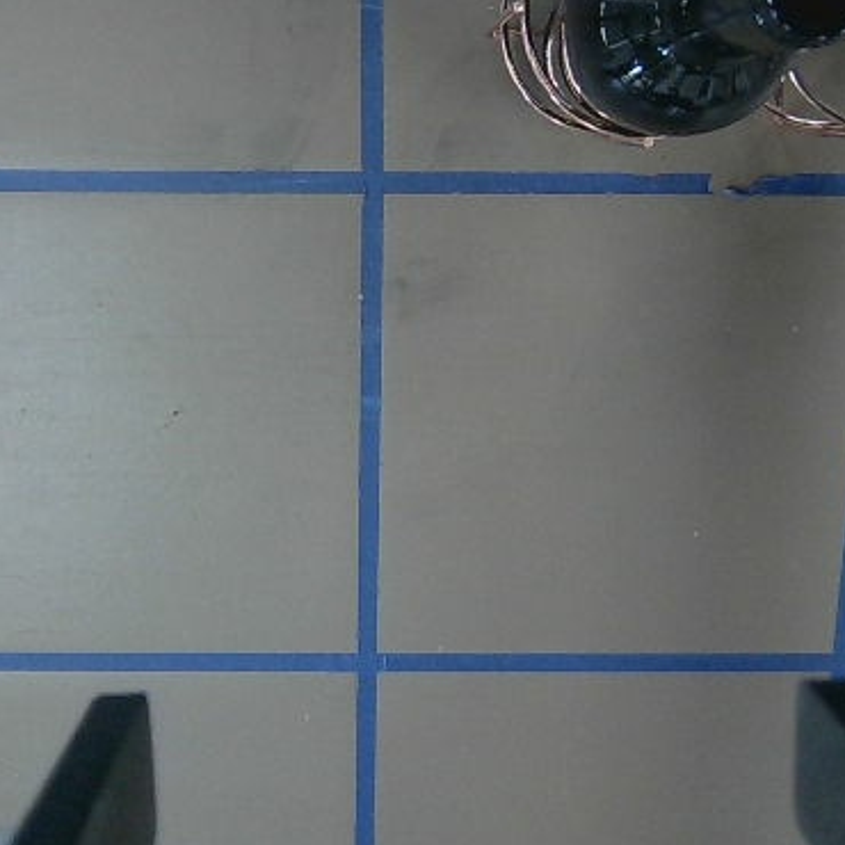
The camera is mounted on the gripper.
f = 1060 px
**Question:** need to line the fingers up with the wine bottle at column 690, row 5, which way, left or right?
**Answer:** The answer is right.

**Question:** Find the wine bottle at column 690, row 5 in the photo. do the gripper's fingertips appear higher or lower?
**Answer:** The gripper's fingertips are lower in the photo.

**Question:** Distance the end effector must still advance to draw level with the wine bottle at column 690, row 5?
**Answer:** Something like 126 millimetres.

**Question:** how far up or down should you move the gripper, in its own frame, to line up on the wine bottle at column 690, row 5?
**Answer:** You'd move 129 millimetres up.

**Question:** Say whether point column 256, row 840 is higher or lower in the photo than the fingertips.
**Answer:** Point column 256, row 840 is lower in the photo.

